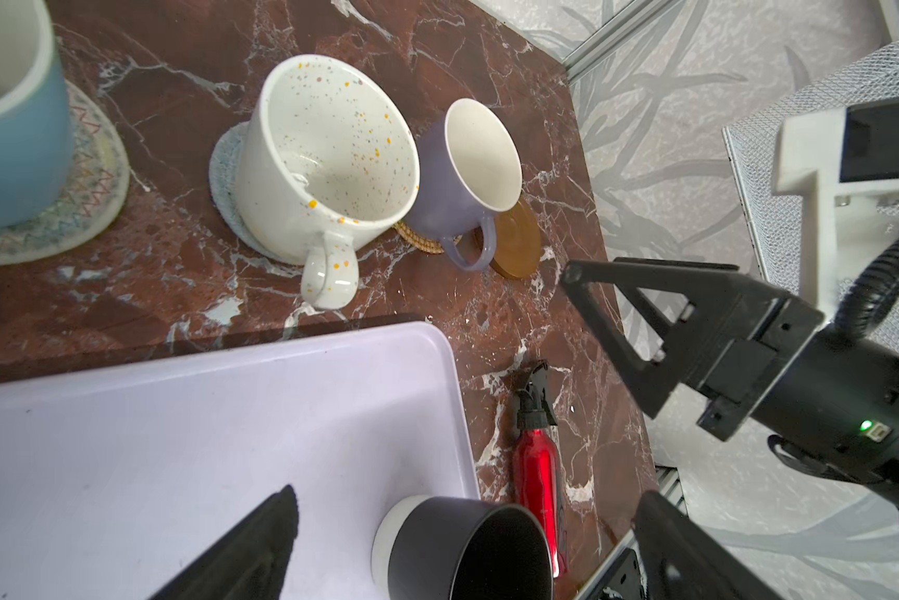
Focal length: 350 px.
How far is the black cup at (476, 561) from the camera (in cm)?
23.9
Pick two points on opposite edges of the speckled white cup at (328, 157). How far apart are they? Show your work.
True size ≈ 11.5 cm
Edge pixels: (269, 250), (376, 84)
Size in the image = √((376 − 269)² + (250 − 84)²) = 197 px
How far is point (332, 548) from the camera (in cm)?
23.9
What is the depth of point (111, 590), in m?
0.172
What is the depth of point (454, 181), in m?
0.263
